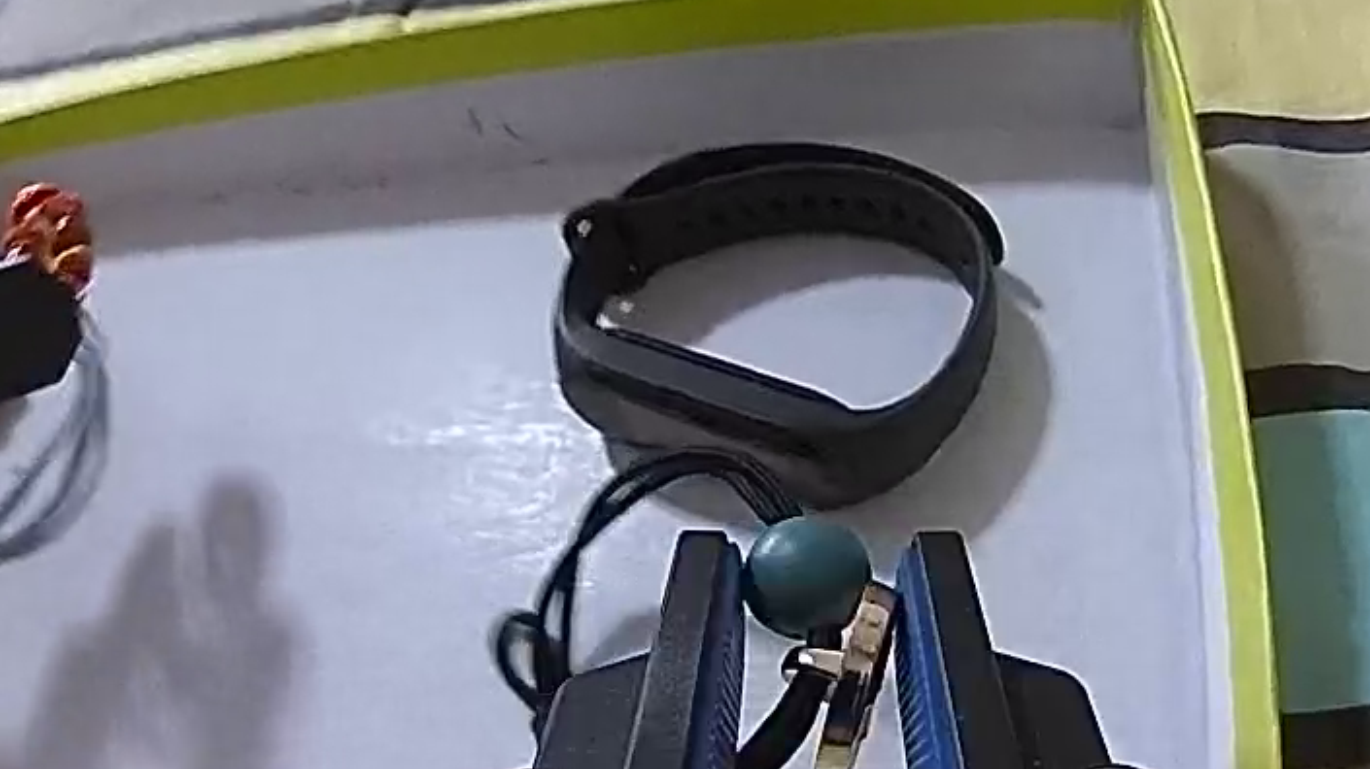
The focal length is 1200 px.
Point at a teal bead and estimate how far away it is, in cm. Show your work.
Pixel: (811, 568)
Edges: (777, 631), (833, 520)
Apparent span = sqrt((833 - 777)^2 + (631 - 520)^2) = 124 px
Physical span: about 1.3 cm
Distance = focal length * physical span / apparent span = 1200 * 1.3 / 124 = 12.6 cm
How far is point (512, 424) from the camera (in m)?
0.18
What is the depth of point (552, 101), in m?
0.21
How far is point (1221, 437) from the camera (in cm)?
12.8
